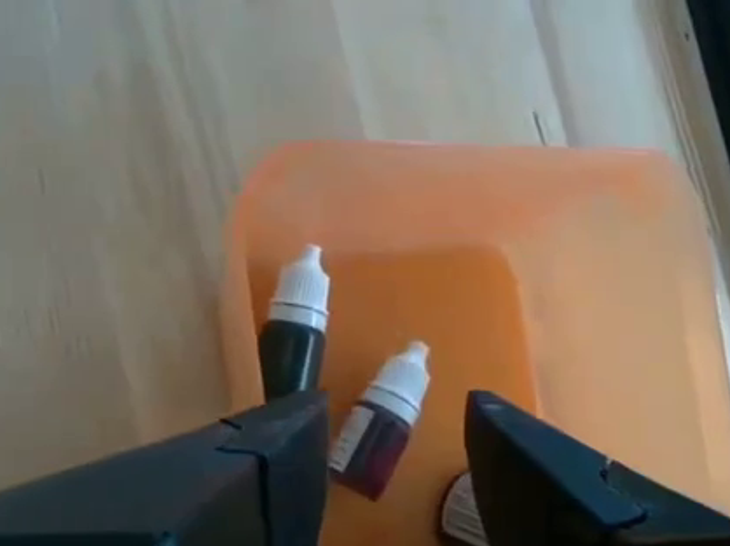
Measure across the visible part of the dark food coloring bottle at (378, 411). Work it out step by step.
True size ≈ 1.6 cm
Opposite edges: (359, 402), (410, 427)
Size in pixels = √((410 − 359)² + (427 − 402)²) = 57 px
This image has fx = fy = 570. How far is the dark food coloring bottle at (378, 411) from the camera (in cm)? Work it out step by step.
Depth = focal length × true size / size in pixels = 570 × 1.6 / 57 = 16.0 cm
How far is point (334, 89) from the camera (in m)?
0.186
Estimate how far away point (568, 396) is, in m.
0.196
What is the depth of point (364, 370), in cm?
17.8
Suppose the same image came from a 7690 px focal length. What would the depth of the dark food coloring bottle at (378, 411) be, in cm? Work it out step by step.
Depth = focal length × true size / size in pixels = 7690 × 1.6 / 57 = 215.9 cm
